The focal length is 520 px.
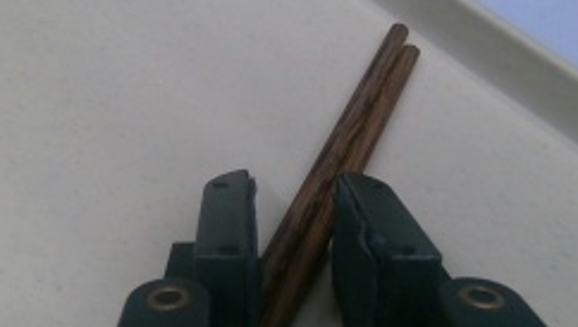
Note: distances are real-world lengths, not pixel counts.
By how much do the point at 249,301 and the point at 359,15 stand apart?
92mm

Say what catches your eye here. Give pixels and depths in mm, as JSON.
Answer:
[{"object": "chopsticks", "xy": [340, 153], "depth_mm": 122}]

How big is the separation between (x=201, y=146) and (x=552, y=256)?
8.1 centimetres

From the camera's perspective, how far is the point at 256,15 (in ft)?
0.452

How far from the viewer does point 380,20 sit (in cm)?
13.9

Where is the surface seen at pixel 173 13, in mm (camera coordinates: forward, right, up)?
(136, -31, 40)

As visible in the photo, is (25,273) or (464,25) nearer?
(25,273)

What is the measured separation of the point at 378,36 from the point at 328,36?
1.3 cm

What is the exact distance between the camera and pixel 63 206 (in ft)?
0.370

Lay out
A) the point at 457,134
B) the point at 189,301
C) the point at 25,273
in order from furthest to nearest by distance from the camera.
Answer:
the point at 457,134 > the point at 25,273 > the point at 189,301

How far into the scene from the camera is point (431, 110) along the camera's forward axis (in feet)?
0.423

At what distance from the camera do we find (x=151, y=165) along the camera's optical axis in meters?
0.118

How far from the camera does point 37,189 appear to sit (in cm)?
11.4

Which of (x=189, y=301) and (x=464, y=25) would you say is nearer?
(x=189, y=301)

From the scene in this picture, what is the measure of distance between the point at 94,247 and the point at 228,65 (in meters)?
0.055

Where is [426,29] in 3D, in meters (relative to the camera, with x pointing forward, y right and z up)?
(0.136, 0.034, 0.034)

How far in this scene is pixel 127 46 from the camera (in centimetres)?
13.2

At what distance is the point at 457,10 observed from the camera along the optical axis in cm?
13.0
